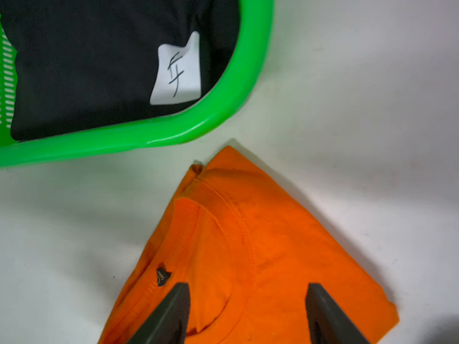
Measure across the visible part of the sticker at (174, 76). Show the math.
Actual size ~ 4.5 cm
Edges: (174, 45), (175, 103)
Size in the image = sqrt((175 - 174)**2 + (103 - 45)**2) = 58 px
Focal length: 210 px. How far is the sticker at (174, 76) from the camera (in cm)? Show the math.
Distance from the camera = focal length * actual size / size in the image = 210 * 4.5 / 58 = 16.3 cm
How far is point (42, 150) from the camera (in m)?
0.15
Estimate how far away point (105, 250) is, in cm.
24.6
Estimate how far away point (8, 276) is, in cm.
29.4
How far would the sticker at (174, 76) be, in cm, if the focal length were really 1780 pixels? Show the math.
Distance from the camera = focal length * actual size / size in the image = 1780 * 4.5 / 58 = 138.1 cm
